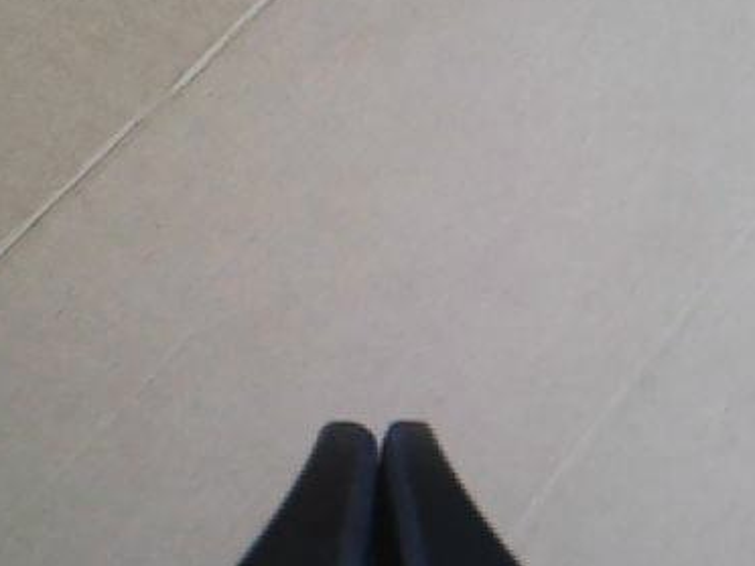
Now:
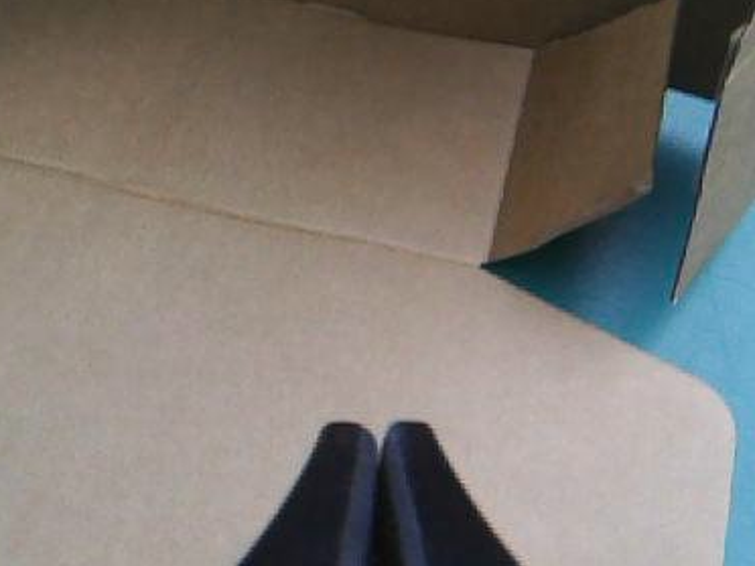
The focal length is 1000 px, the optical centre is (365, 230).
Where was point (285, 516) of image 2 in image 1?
on the gripper
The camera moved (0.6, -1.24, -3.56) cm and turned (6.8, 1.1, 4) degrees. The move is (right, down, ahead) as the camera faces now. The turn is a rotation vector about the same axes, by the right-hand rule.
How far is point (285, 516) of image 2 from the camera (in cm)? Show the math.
Match in image 1: it moves with the camera, so can't triangulate
Estimated depth ≈ 9.5 cm
